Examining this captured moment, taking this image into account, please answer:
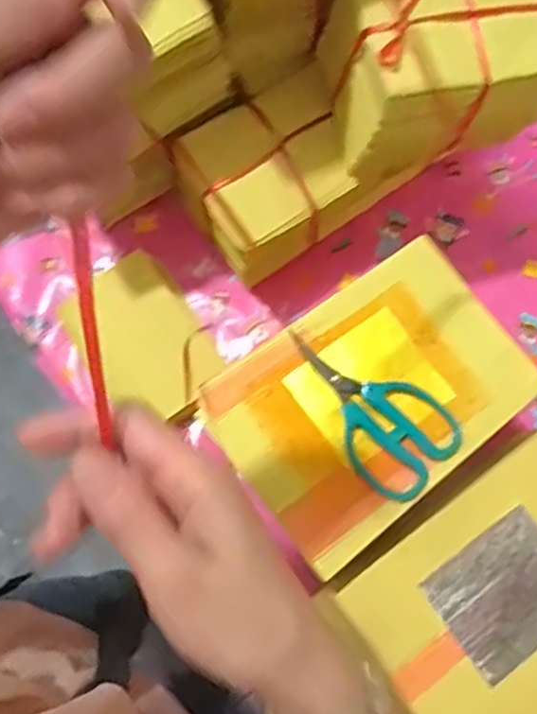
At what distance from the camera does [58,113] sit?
7.71 inches

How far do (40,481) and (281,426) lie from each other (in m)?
1.01

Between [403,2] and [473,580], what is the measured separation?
0.44 meters

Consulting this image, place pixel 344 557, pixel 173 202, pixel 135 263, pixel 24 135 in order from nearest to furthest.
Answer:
1. pixel 24 135
2. pixel 344 557
3. pixel 135 263
4. pixel 173 202

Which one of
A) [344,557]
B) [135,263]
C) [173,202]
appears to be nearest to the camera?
[344,557]

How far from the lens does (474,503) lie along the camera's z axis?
544 millimetres

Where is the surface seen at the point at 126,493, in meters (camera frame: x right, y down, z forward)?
(-0.052, 0.050, 0.254)

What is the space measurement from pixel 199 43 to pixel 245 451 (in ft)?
0.98

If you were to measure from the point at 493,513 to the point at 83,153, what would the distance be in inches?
17.80

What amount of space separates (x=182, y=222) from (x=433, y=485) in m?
0.39

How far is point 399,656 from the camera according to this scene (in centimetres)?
50.6

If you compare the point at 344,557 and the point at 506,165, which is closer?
the point at 344,557

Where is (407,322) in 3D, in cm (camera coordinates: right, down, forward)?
(11.2, -2.8, 53.9)

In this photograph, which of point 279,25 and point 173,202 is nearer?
point 279,25

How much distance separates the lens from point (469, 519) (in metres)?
0.54

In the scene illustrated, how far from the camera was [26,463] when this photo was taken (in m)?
1.39

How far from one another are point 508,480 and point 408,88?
0.32 meters

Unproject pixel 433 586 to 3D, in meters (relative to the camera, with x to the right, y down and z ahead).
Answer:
(0.128, 0.178, 0.524)

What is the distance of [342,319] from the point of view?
542 mm

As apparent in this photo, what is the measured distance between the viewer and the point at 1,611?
508 mm

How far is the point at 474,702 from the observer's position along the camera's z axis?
50.4 centimetres

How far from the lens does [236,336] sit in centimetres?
68.0

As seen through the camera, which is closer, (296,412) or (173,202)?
(296,412)
